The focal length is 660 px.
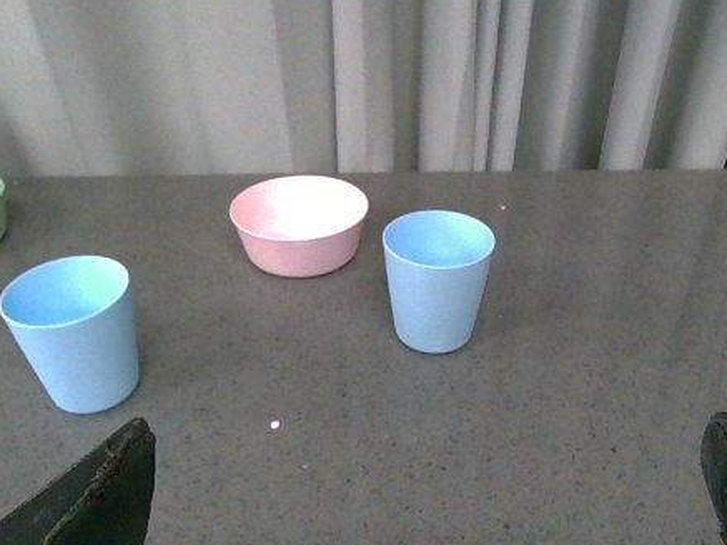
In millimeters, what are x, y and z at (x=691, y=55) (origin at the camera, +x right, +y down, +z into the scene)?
(342, -227, 687)

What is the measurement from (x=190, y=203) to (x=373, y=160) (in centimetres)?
20.5

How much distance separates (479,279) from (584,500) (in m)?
0.154

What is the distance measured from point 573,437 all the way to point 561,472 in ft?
0.100

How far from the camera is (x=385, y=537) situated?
34.8cm

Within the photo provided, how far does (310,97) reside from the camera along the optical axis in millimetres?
707

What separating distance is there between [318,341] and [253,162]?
33.0 cm

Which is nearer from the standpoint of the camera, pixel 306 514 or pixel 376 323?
pixel 306 514

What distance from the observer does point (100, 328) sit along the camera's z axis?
0.397 metres

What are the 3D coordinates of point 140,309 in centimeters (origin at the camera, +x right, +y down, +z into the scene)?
(-17.7, 3.0, 52.8)

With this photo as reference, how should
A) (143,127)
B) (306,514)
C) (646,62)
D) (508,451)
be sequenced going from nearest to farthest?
(306,514), (508,451), (646,62), (143,127)

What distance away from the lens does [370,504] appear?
1.199ft

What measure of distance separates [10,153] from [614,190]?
2.207ft

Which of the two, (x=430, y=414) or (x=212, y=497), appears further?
(x=430, y=414)

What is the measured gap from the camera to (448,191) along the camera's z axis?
0.705 m

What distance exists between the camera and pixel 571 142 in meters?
0.754

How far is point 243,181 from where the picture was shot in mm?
734

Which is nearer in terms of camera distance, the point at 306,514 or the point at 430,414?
the point at 306,514

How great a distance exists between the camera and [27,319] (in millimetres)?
412

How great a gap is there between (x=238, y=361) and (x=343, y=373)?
7.6cm

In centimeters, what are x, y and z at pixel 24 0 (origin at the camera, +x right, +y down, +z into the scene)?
(-32.7, -26.2, 64.1)

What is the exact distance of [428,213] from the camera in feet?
1.595

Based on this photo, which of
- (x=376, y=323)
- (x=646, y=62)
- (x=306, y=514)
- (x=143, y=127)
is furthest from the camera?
(x=143, y=127)
